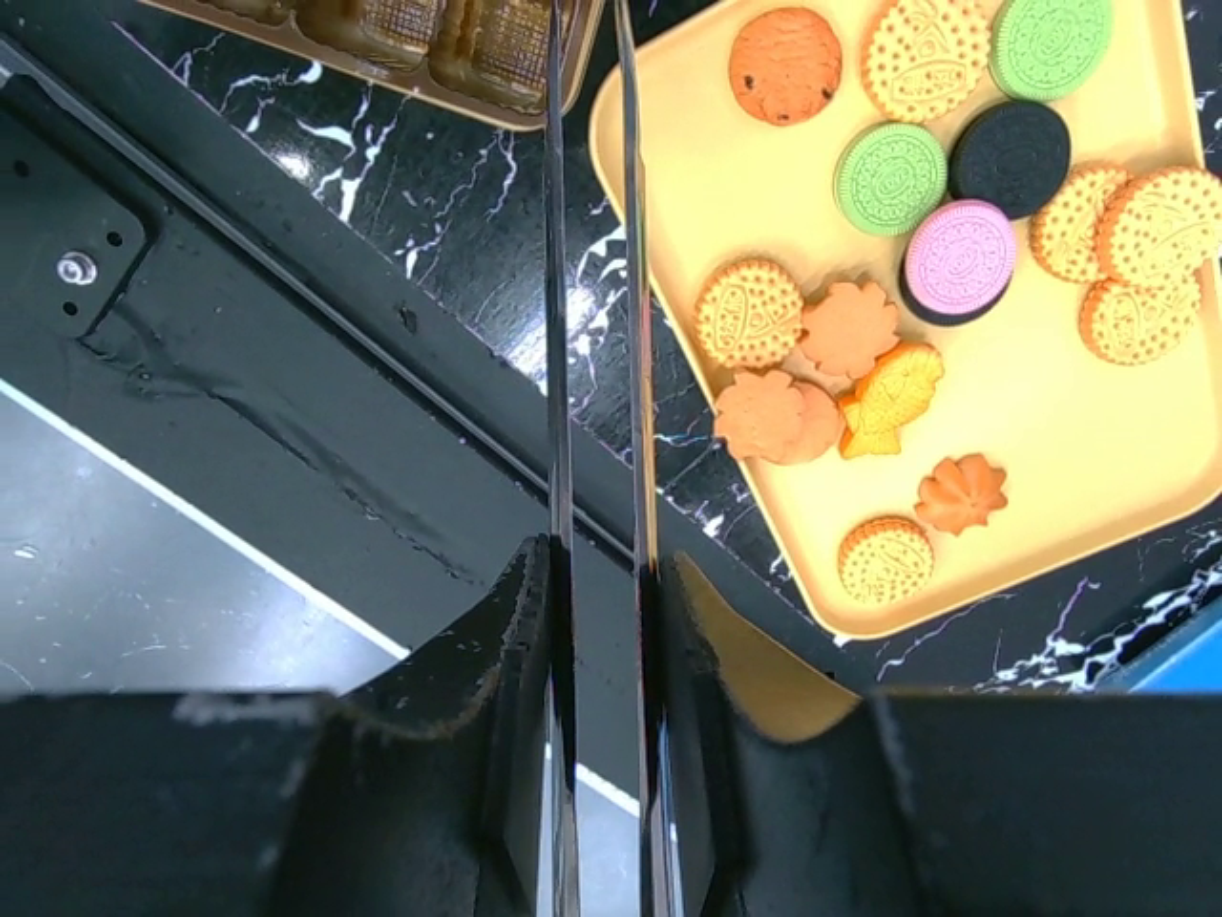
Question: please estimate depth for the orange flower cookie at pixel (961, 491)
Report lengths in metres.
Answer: Approximately 0.364 m

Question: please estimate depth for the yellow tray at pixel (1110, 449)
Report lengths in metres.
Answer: Approximately 0.364 m

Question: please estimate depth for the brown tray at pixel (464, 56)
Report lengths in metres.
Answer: Approximately 0.280 m

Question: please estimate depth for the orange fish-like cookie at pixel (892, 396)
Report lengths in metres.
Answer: Approximately 0.333 m

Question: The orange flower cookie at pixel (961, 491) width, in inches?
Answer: Approximately 1.6 in

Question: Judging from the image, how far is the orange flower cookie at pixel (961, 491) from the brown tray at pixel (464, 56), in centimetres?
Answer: Approximately 29.3 cm

